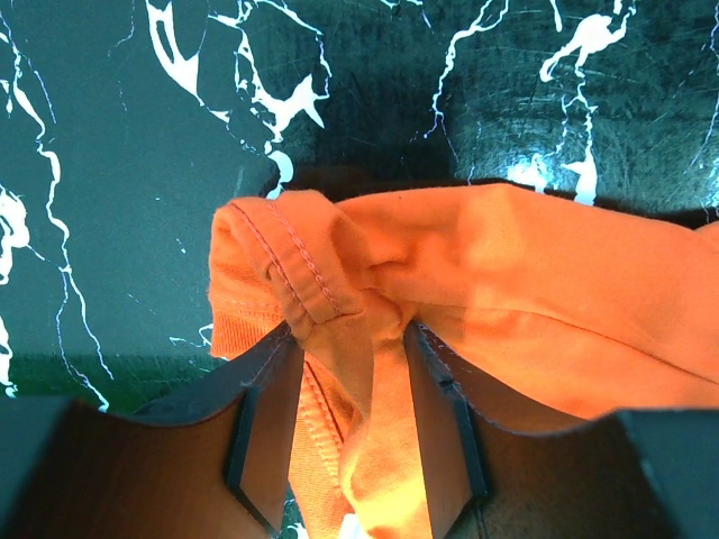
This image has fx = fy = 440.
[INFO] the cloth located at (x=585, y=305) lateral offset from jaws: right: 0.069 m
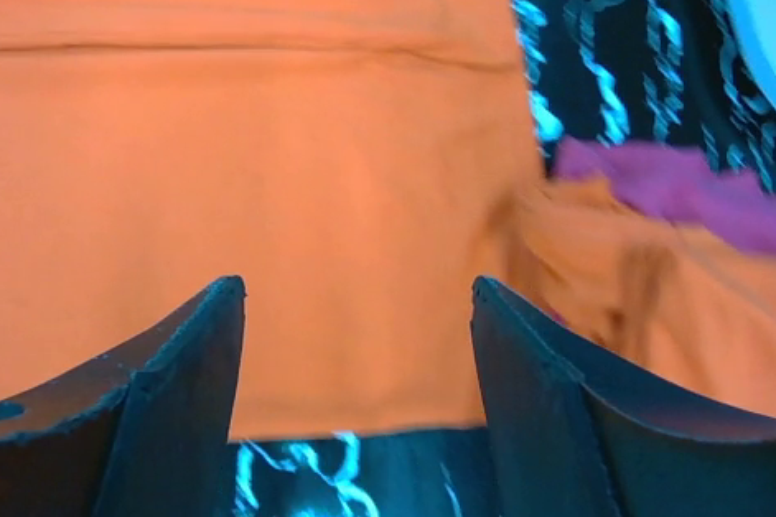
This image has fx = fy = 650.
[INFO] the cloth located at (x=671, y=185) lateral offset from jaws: right: 0.153 m
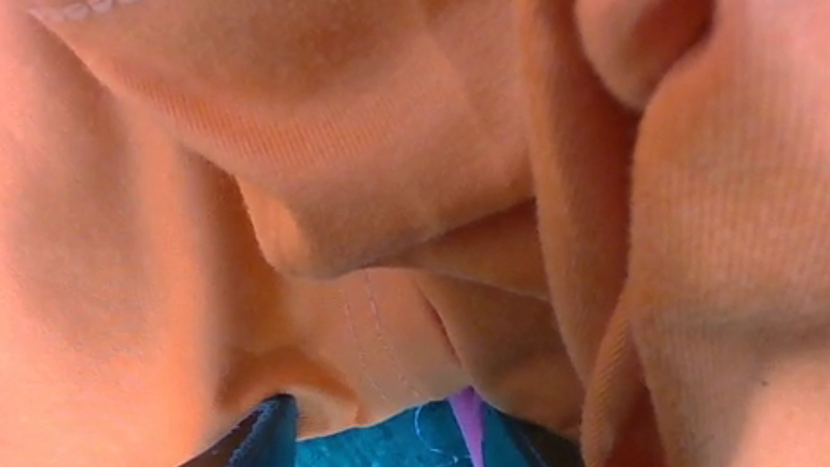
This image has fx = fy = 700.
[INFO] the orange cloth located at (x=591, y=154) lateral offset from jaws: right: 0.018 m
